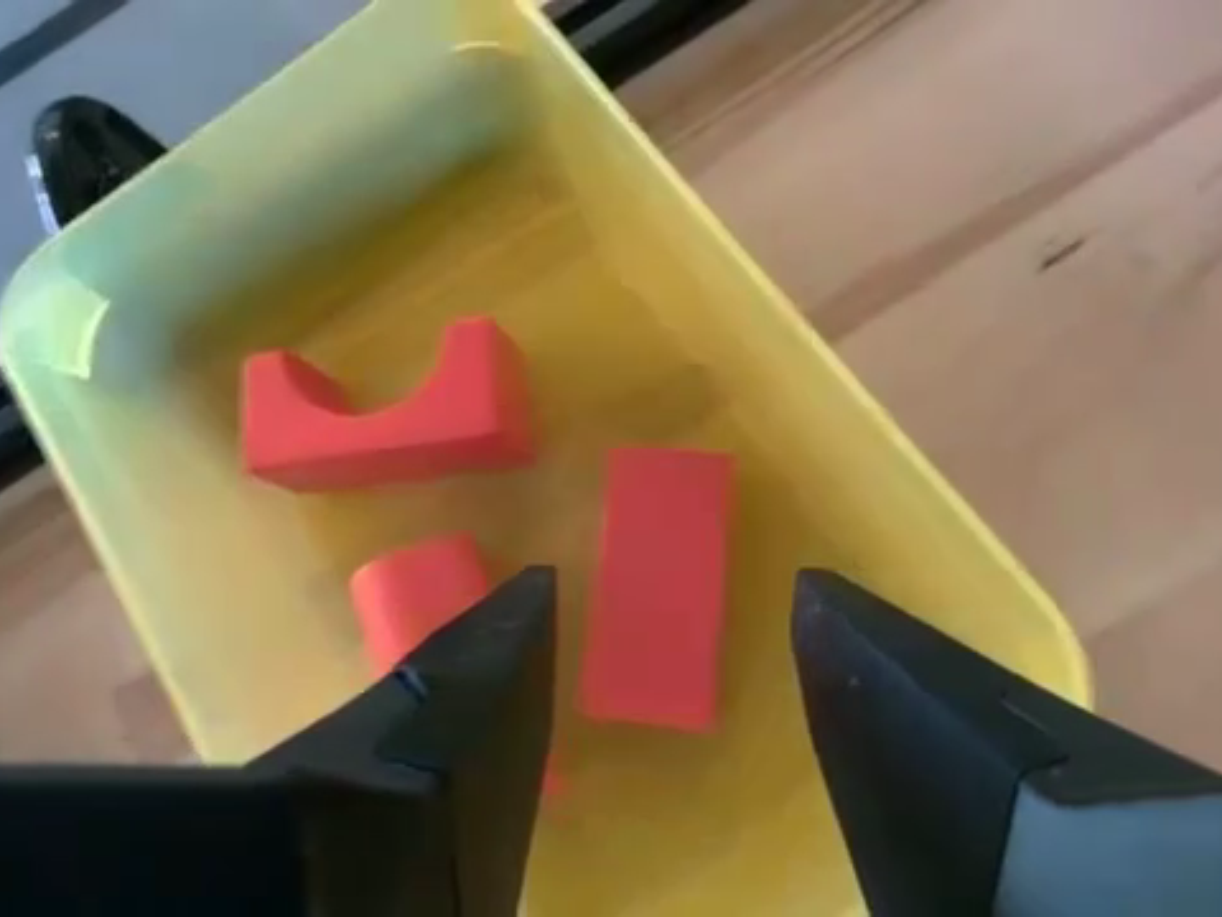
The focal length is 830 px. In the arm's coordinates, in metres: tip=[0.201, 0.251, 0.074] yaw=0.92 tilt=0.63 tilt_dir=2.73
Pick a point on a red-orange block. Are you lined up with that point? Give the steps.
Red-orange block: pixel (316, 447)
Spot straight below the gripper: (718, 638)
Gap right in the image ≈ -0.090 m
Gap up in the image ≈ 0.044 m
Image right, in the arm's axes = (cos(yaw), sin(yaw)) = (cos(0.92), sin(0.92)) = (0.606, 0.796)
Image up, in the arm's axes = (-sin(yaw), cos(yaw)) = (-0.796, 0.606)
Move = gap right × image right + gap up × image up = -0.090 × (0.606, 0.796) + 0.044 × (-0.796, 0.606) = (-0.090, -0.045) m
Target = tip + move = (0.201, 0.251) + (-0.090, -0.045) = (0.111, 0.206) m
Distance to move = √((-0.090)² + (-0.045)²) = 0.101 m
Lined up (within 0.02 m)? 0.101 ≥ 0.02, so no
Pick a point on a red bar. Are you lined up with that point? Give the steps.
Red bar: pixel (663, 556)
Spot straight below the gripper: (718, 638)
Gap right in the image ≈ -0.012 m
Gap up in the image ≈ 0.017 m
Image right, in the arm's axes = (cos(yaw), sin(yaw)) = (cos(0.92), sin(0.92)) = (0.606, 0.796)
Image up, in the arm's axes = (-sin(yaw), cos(yaw)) = (-0.796, 0.606)
Move = gap right × image right + gap up × image up = -0.012 × (0.606, 0.796) + 0.017 × (-0.796, 0.606) = (-0.021, 0.001) m
Target = tip + move = (0.201, 0.251) + (-0.021, 0.001) = (0.180, 0.252) m
Distance to move = √((-0.021)² + 0.001²) = 0.021 m
Lined up (within 0.02 m)? 0.021 ≥ 0.02, so no
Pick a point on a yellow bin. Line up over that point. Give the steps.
Yellow bin: pixel (431, 187)
Spot straight below the gripper: (718, 638)
Gap right in the image ≈ -0.072 m
Gap up in the image ≈ 0.120 m
Image right, in the arm's axes = (cos(yaw), sin(yaw)) = (cos(0.92), sin(0.92)) = (0.606, 0.796)
Image up, in the arm's axes = (-sin(yaw), cos(yaw)) = (-0.796, 0.606)
Move = gap right × image right + gap up × image up = -0.072 × (0.606, 0.796) + 0.120 × (-0.796, 0.606) = (-0.139, 0.015) m
Target = tip + move = (0.201, 0.251) + (-0.139, 0.015) = (0.062, 0.266) m
Distance to move = √((-0.139)² + 0.015²) = 0.140 m
Lined up before the move (within 0.02 m)? 0.140 ≥ 0.02, so no
